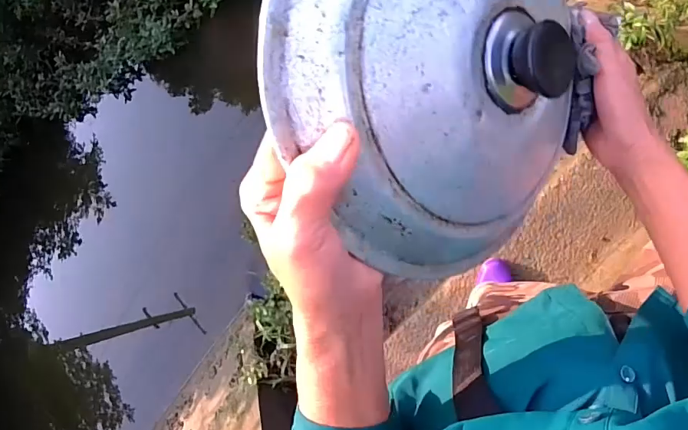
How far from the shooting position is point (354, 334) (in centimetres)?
25.8

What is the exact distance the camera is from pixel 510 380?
0.299 meters

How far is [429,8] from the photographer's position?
0.655 feet

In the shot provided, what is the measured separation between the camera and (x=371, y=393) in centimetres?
27.7

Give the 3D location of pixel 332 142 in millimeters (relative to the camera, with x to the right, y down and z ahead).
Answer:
(-6, -30, 196)

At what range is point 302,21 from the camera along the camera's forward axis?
0.188 meters

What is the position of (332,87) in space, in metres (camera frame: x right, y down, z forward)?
(-0.007, -0.054, 0.196)

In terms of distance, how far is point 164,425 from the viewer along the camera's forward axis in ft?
5.766

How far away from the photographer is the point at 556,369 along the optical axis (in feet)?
0.944

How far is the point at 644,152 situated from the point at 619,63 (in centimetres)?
6.9

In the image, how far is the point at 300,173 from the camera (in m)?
0.199

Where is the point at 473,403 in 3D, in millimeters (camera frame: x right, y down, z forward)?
(89, 133, 306)

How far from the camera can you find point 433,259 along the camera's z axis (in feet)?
0.872
